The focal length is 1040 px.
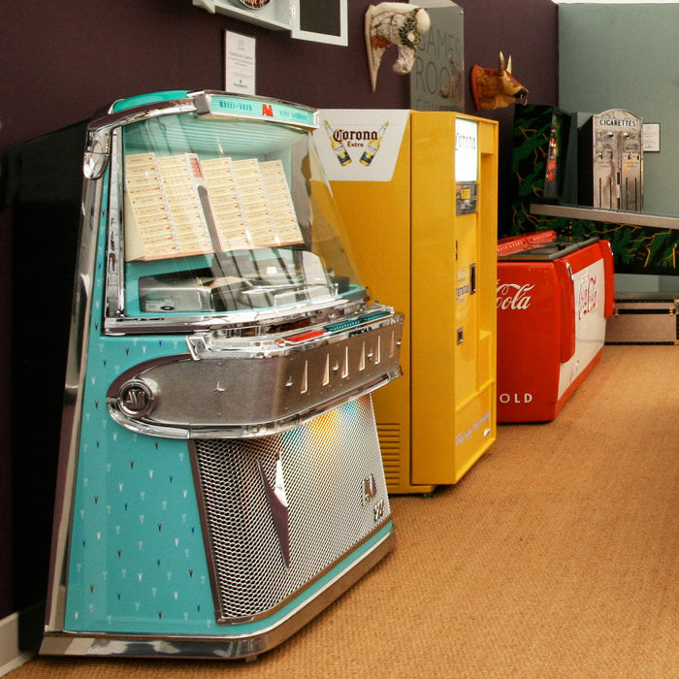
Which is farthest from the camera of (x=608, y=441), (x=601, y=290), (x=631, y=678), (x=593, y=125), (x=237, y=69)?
(x=593, y=125)

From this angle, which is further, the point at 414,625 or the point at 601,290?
the point at 601,290

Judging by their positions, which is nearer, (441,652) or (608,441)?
(441,652)

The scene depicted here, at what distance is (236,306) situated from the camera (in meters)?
2.56

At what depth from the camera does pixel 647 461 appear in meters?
4.55

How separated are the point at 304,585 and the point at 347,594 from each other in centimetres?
34

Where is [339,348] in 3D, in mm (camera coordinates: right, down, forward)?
(-1, 24, 2744)

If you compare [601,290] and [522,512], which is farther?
[601,290]

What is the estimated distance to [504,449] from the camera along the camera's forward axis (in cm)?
480

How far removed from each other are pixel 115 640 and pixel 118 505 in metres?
0.34

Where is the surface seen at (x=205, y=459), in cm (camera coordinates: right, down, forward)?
(-32, 29, 252)

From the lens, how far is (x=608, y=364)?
698 centimetres

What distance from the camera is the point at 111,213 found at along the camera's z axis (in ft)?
8.20

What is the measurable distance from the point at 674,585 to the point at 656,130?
6.57 meters

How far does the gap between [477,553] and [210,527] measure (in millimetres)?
1209

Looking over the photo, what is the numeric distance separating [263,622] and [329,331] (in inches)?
29.7

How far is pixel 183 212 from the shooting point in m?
2.60

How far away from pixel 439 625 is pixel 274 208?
1.24 metres

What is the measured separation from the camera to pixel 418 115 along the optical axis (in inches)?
152

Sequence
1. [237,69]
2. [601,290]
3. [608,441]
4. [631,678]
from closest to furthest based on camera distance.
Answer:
[631,678]
[237,69]
[608,441]
[601,290]

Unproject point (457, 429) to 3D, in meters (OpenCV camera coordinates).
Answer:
(0.46, 0.35, 4.09)

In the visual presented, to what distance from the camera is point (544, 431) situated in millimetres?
5148

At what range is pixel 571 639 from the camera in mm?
2732
